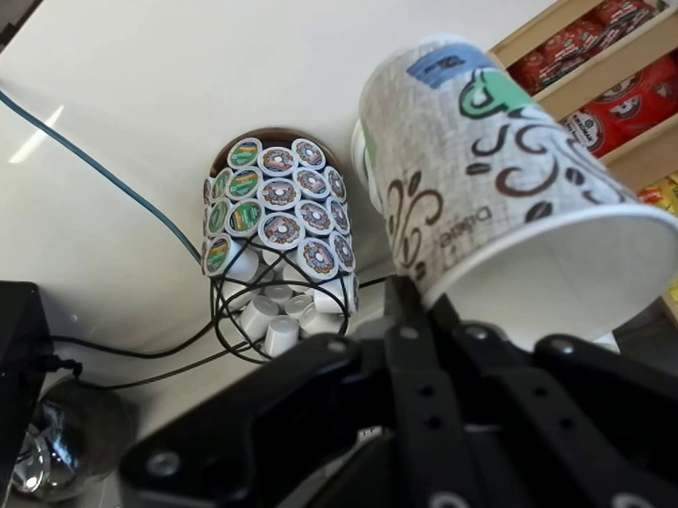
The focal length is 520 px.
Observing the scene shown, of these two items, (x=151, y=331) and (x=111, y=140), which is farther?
(x=151, y=331)

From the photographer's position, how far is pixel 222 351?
38.08 inches

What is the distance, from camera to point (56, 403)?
39.22 inches

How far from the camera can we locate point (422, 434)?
0.09m

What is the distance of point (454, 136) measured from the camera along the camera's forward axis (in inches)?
6.38

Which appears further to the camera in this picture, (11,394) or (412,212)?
(11,394)

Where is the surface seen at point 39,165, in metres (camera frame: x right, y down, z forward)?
(-0.414, -0.123, 0.698)

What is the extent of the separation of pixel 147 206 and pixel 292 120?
0.812 feet

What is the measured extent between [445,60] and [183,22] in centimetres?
50.6

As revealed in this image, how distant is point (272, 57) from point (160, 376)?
69.1 cm

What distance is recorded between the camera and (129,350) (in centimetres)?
99.2

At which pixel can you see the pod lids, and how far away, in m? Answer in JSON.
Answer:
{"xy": [278, 193], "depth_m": 0.588}

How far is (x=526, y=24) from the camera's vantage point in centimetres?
64.5

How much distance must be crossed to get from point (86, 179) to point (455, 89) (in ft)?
2.22

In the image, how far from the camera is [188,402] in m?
0.97

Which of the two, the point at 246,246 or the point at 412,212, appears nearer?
the point at 412,212

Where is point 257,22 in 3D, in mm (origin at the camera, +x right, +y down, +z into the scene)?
(-96, -273, 606)

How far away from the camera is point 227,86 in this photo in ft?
2.15
